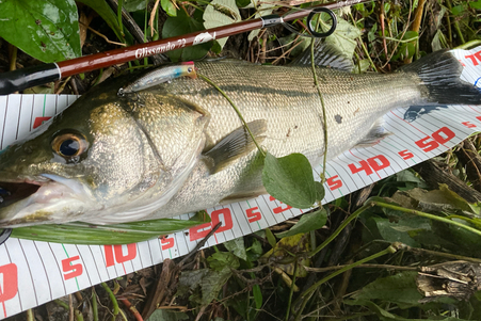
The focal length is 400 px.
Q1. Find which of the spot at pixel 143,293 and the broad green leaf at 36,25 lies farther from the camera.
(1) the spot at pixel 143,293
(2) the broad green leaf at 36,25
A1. 1

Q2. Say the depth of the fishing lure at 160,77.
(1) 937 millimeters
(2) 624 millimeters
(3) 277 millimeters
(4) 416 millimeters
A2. 4

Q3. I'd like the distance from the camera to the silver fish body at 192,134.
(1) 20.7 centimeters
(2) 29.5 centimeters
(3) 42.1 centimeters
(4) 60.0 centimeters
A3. 3

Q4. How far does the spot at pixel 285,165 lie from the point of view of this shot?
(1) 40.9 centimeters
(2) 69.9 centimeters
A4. 1

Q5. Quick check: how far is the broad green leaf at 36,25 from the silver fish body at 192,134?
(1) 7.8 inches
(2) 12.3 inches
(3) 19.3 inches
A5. 1

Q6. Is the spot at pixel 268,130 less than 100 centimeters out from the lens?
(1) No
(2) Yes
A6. 2

